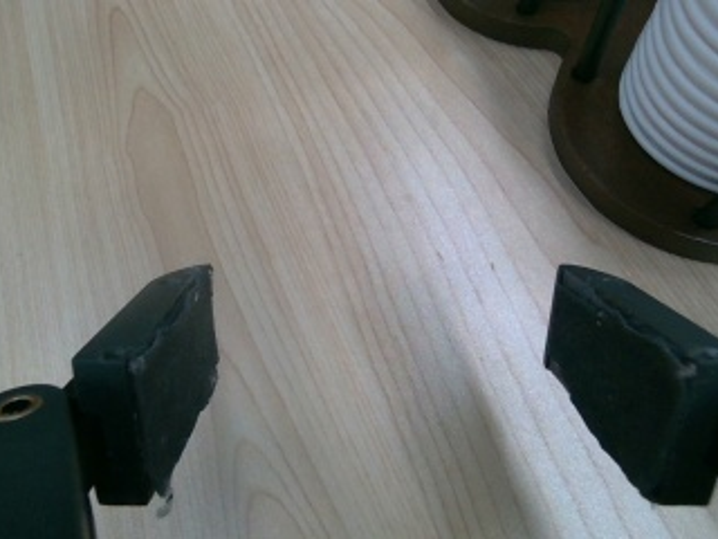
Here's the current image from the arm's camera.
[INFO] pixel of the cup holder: column 654, row 167
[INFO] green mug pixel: green mug not found
